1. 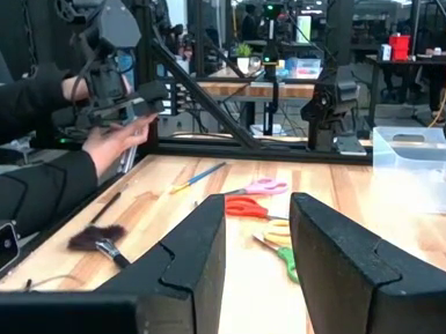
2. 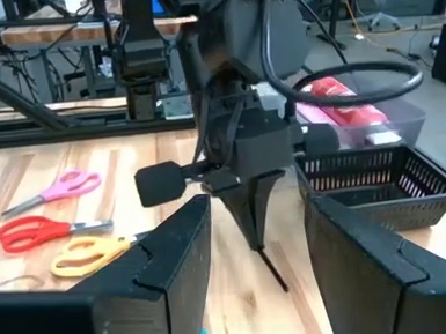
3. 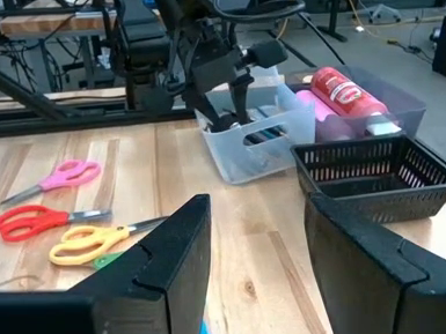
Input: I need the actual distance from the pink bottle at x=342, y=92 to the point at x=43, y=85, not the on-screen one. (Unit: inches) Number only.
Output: 62.5
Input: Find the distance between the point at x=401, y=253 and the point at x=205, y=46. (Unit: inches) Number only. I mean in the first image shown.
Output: 83.6
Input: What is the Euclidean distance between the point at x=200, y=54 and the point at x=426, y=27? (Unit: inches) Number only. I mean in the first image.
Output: 133.9
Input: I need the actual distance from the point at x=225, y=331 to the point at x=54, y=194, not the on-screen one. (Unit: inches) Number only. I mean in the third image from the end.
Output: 11.6
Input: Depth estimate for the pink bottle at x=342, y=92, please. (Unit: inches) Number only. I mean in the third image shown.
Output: 20.7
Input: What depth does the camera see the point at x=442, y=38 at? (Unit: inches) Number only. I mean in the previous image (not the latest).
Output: 130.3
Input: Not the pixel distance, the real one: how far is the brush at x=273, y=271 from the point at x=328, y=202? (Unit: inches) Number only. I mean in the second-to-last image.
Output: 11.2
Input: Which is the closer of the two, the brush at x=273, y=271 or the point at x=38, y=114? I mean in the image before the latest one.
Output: brush at x=273, y=271
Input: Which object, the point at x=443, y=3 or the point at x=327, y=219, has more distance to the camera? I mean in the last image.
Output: point at x=443, y=3
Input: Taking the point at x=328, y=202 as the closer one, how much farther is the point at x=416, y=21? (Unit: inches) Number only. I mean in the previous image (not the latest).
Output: 189.0
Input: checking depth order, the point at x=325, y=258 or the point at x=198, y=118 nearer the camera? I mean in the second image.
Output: point at x=325, y=258
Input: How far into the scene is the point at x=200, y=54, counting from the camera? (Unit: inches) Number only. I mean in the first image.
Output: 79.5
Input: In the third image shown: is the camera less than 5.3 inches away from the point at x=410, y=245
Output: yes
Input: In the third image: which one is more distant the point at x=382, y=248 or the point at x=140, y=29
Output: point at x=140, y=29
